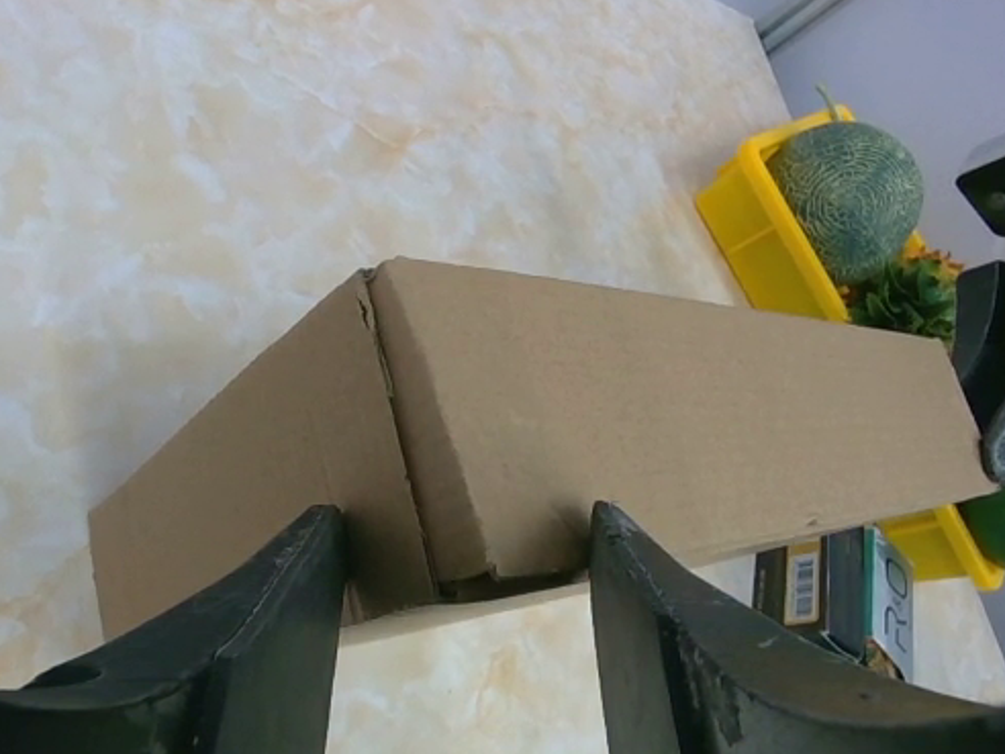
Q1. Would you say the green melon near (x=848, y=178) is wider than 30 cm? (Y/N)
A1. N

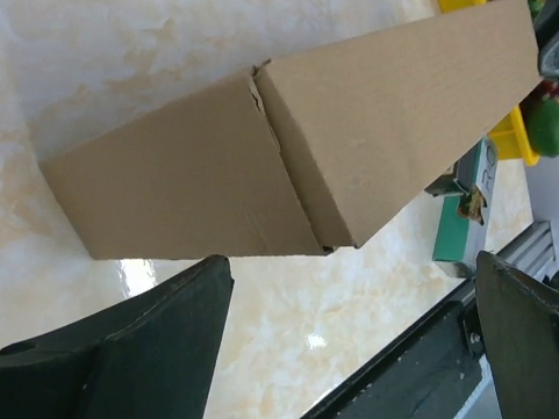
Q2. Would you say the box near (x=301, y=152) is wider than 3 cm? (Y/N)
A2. Y

